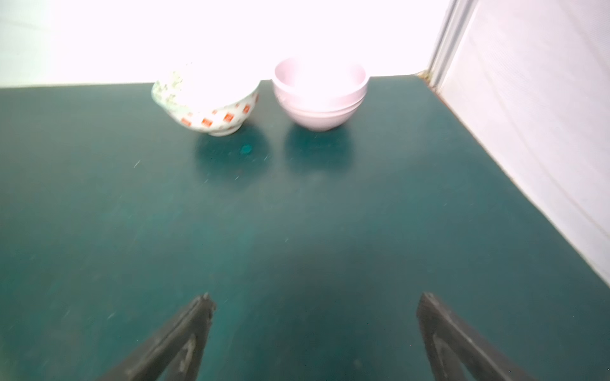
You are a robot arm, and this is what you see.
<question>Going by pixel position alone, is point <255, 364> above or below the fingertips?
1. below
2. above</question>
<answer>1</answer>
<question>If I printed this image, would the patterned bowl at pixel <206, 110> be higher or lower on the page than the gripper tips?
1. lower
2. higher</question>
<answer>2</answer>
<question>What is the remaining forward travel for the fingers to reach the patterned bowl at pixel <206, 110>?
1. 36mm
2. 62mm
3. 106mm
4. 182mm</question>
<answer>4</answer>
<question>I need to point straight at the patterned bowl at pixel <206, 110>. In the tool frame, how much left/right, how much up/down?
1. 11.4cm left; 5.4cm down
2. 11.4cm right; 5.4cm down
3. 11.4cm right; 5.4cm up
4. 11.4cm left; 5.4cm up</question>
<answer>4</answer>
